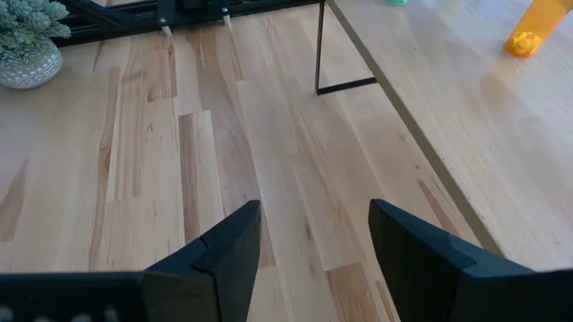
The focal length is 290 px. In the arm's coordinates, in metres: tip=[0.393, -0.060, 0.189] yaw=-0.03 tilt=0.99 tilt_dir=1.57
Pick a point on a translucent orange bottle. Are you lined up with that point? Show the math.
Translucent orange bottle: at (546, 13)
Where the gripper would land if lowered vertically: (311, 305)
Error right in the picture: about 0.169 m
Error up in the picture: about 0.156 m
Picture right, in the arm's axes = (cos(yaw), sin(yaw)) = (cos(-0.03), sin(-0.03)) = (1.000, -0.030)
Picture up, in the arm's axes = (-sin(yaw), cos(yaw)) = (0.030, 1.000)
Move = error right * picture right + error up * picture up = 0.169 * (1.000, -0.030) + 0.156 * (0.030, 1.000) = (0.174, 0.151) m
New position = tip + move = (0.393, -0.060) + (0.174, 0.151) = (0.567, 0.091) m
Length of the move = sqrt(0.174^2 + 0.151^2) = 0.230 m
Lined up (within 0.02 m)? 0.230 >= 0.02, so no
